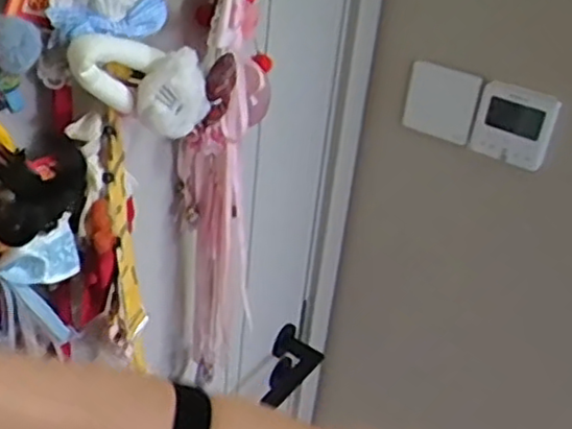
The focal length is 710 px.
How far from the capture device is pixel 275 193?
0.989m

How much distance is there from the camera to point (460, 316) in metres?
1.128

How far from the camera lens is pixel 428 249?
1.066 meters

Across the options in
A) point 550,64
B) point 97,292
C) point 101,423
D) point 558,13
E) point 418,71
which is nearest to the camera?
point 101,423

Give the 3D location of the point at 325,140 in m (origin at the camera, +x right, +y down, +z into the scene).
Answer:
(0.051, -0.096, 0.929)

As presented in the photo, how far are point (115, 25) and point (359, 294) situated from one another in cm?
78.5

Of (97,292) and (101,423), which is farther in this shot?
(97,292)

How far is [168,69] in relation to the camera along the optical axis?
470mm

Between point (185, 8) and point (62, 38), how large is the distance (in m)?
0.151

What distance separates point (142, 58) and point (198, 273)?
27.9 cm

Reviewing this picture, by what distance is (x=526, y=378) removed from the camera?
46.13 inches

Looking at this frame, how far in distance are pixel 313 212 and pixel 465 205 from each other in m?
0.208

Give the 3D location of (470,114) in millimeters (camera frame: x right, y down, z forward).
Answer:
(223, -121, 865)

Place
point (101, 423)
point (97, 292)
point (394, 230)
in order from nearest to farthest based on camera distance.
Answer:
1. point (101, 423)
2. point (97, 292)
3. point (394, 230)

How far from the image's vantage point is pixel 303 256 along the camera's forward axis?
41.09 inches

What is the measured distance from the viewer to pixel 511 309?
3.576 ft

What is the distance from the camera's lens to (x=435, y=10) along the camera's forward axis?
2.528ft

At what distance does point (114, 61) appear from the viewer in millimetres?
454

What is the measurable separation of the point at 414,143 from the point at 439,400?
1.679ft

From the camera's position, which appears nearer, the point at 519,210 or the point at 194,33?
the point at 194,33

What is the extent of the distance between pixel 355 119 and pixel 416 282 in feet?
1.019

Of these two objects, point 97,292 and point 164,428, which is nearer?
point 164,428

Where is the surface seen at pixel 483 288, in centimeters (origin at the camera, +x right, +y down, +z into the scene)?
(30.0, 11.3, 108.0)
